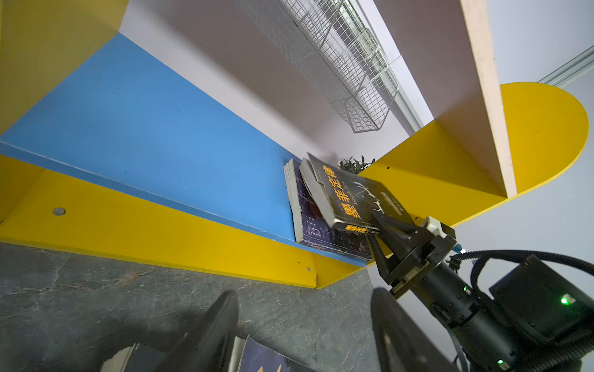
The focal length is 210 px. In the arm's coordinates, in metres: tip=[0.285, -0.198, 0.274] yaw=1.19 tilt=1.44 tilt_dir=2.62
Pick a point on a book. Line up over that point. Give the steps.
Book: pixel (314, 234)
Where the gripper would land: (175, 364)
Offset right in the picture ~ 0.132 m
Offset up in the picture ~ 0.167 m
Picture right, in the arm's axes = (cos(yaw), sin(yaw)) = (cos(1.19), sin(1.19)) = (0.372, 0.928)
Picture up, in the arm's axes = (-sin(yaw), cos(yaw)) = (-0.928, 0.372)
Move = offset right * picture right + offset up * picture up = 0.132 * (0.372, 0.928) + 0.167 * (-0.928, 0.372) = (-0.106, 0.185) m
New position = tip + move = (0.285, -0.198) + (-0.106, 0.185) = (0.179, -0.013) m
Length of the move = sqrt((-0.106)**2 + 0.185**2) = 0.213 m
Lined up already (within 0.02 m)? 0.213 >= 0.02, so no
